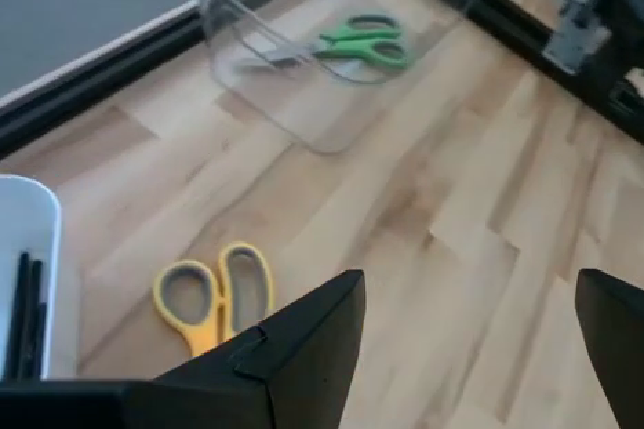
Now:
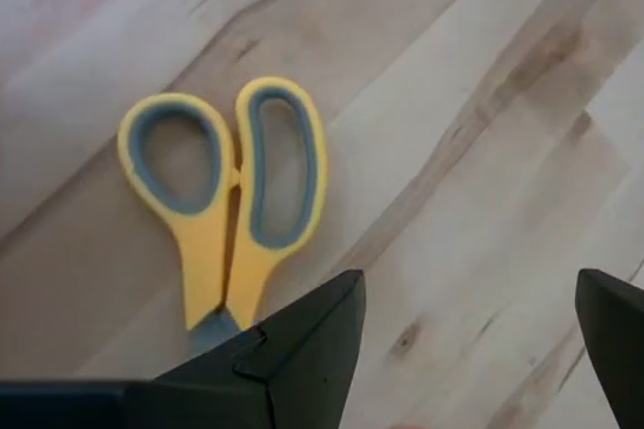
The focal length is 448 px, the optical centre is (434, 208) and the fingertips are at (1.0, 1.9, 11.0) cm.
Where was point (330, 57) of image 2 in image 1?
[268, 229]
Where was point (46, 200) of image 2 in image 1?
[109, 333]
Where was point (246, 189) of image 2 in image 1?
[227, 305]
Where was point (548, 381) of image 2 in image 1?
[444, 405]
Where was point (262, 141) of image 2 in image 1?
[235, 277]
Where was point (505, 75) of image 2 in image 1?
[374, 221]
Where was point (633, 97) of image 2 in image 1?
[458, 218]
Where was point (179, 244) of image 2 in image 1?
[190, 343]
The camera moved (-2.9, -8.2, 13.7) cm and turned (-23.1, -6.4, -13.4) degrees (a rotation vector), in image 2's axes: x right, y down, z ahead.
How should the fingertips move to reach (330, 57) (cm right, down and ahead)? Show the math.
Match in image 1: (268, 229)
Lens distortion: small
Without the rotation = (268, 229) rotated by (23.1, 6.4, 13.4) degrees = (334, 9)
Disparity in y = 9 − 57 = -48 px
Pixels from centre = 9 − 208 = -199 px
Depth = (focal length × move down − pixels from centre × move ahead) / disparity = (448 × (-8.2) − (-199) × 13.7) / (-48) = (-3673.6 − (-2726.3)) / (-48) = -947.3 / (-48) = 19.7 cm
Right of the camera = (x − centre x) × depth / focal length = (330 − 434) × 19.7 / 448 = -4.6 cm
Down from the camera = (y − centre y) × depth / focal length = (57 − 208) × 19.7 / 448 = -6.6 cm
From the fingertips = (right, down, depth) − fingertips = (-4.6, -6.6, 19.7) − (1.0, 1.9, 11.0) = (-5.6, -8.5, 8.7) cm
Is that point where the fingertips would close? no
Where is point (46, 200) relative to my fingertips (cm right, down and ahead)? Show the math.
Match in image 1: (109, 333)
Lens distortion: small
Without the rotation = (109, 333) rotated by (23.1, 6.4, 13.4) degrees = (181, 80)
Disparity in x = 181 − 46 = 135 px
Pixels from centre = 181 − 434 = -253 px
Depth = (focal length × move right − pixels from centre × move ahead) / disparity = (448 × (-2.9) − (-253) × 13.7) / 135 = (-1299.2 − (-3466.1)) / 135 = 2166.9 / 135 = 16.1 cm
Right of the camera ≈ -14.1 cm
Down from the camera ≈ -0.3 cm
From the fingertips = (right, down, depth) − fingertips = (-14.1, -0.3, 16.1) − (1.0, 1.9, 11.0) = (-15.1, -2.2, 5.1) cm
Is that point where the fingertips would close? no
